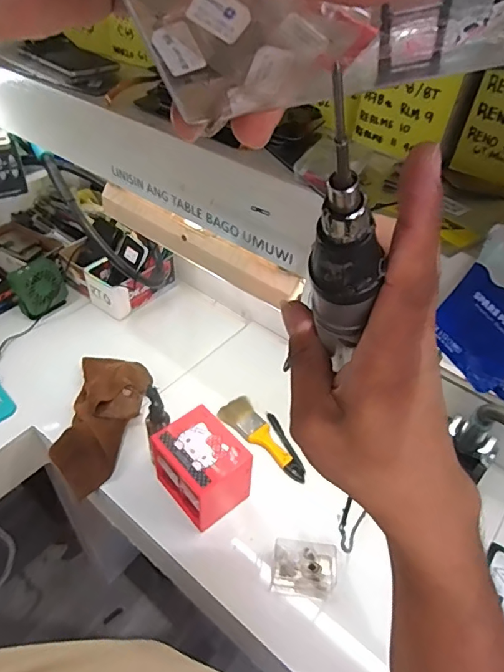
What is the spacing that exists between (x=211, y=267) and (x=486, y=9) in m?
0.456

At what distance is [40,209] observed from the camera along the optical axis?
3.735 ft

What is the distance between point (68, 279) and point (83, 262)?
52mm

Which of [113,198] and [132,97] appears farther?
[113,198]

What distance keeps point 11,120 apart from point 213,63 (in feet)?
2.632

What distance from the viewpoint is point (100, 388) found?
0.854 metres

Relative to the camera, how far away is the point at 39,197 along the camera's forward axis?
45.06 inches

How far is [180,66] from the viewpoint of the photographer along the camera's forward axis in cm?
11.0

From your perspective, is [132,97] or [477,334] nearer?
[477,334]

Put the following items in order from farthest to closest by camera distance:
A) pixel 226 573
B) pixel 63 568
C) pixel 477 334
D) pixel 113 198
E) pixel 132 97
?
1. pixel 63 568
2. pixel 226 573
3. pixel 113 198
4. pixel 132 97
5. pixel 477 334

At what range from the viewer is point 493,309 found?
0.350 m

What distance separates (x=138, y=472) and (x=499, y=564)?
572mm

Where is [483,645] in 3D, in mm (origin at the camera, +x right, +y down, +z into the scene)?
(123, 164, 253)

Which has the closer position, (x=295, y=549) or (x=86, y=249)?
(x=295, y=549)

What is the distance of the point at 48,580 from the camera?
1356mm

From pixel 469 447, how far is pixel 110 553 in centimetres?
105.9

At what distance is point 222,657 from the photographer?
49.39 inches

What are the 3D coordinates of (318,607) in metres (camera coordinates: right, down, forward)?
(0.109, 0.448, 0.786)

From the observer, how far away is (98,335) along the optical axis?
1.018m

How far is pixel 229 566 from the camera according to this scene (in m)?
0.697

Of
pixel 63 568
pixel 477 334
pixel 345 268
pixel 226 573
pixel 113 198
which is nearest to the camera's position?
pixel 345 268

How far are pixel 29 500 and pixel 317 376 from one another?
159.0 cm

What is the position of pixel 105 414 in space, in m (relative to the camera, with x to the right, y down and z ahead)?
(-0.250, 0.135, 0.816)
